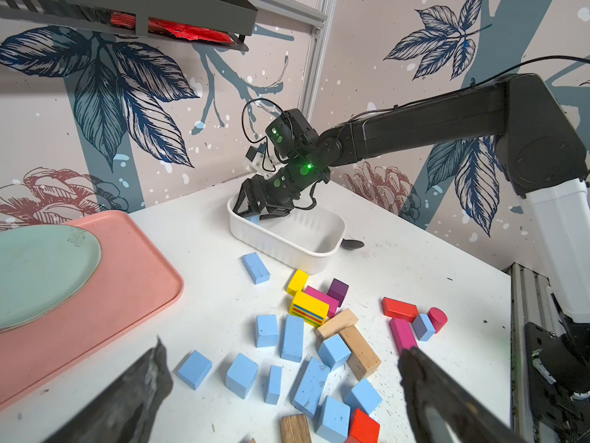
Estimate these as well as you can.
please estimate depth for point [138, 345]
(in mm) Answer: 324
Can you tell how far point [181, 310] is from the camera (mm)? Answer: 376
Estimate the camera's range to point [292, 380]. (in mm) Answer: 338
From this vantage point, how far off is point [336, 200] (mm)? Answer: 757
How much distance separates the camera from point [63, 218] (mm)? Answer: 446
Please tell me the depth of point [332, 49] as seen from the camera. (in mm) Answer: 764
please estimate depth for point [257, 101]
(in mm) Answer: 720
